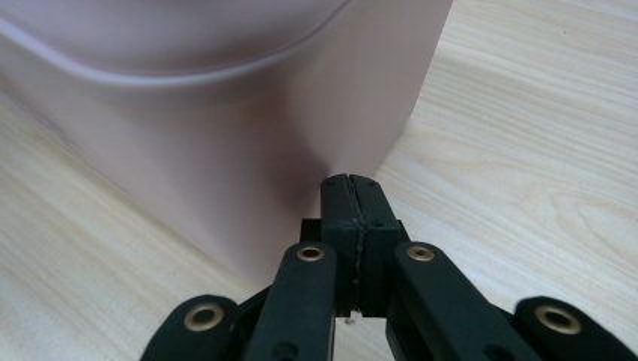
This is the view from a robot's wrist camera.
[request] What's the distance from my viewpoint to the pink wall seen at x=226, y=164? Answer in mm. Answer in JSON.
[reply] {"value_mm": 73}
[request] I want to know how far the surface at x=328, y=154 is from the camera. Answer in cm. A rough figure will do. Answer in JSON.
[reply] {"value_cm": 9}
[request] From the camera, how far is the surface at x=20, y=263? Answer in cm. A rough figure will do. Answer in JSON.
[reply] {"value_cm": 16}
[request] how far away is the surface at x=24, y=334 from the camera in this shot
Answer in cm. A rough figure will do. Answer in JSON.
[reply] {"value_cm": 14}
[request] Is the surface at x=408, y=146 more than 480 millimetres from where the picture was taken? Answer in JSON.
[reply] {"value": false}
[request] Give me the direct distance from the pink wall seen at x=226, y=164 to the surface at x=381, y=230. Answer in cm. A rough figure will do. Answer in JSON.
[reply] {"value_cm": 4}
